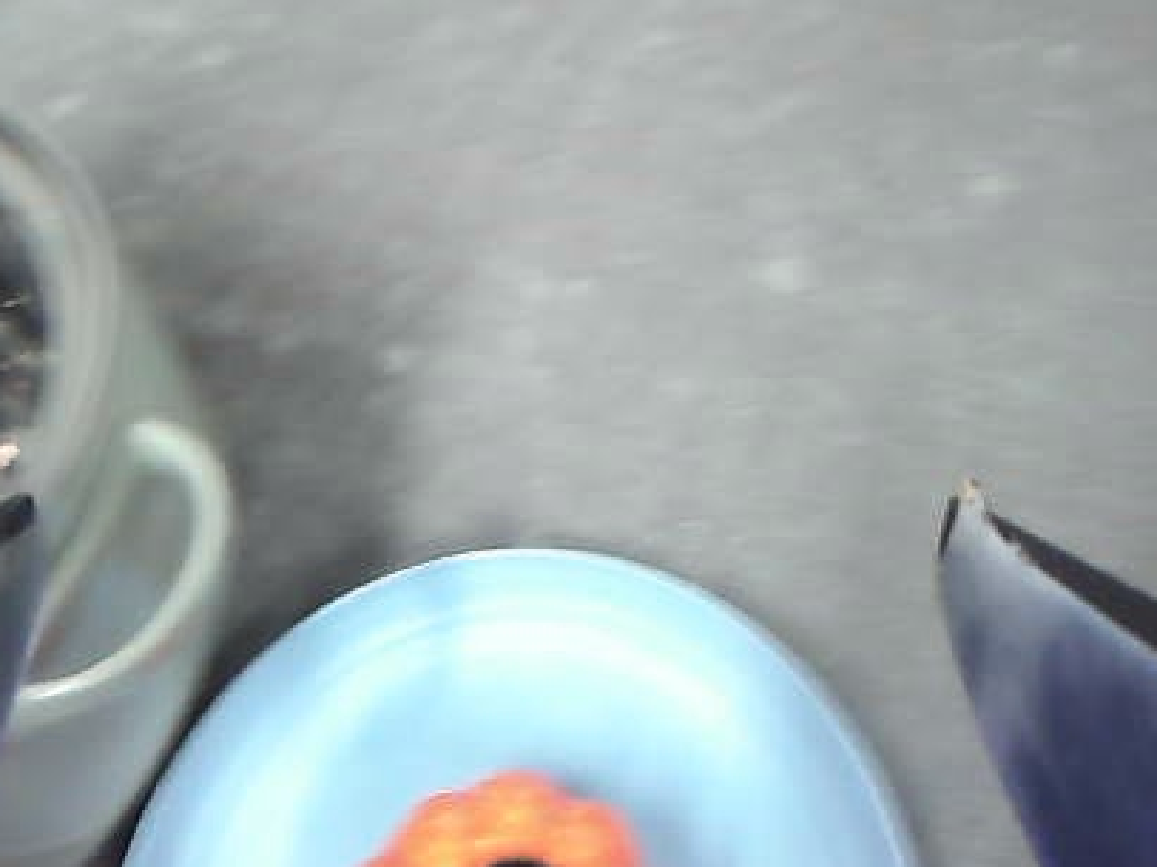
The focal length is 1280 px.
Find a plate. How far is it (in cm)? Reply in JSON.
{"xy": [598, 672], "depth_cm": 37.3}
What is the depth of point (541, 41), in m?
0.56
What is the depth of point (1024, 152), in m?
0.49
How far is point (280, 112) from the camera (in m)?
0.55
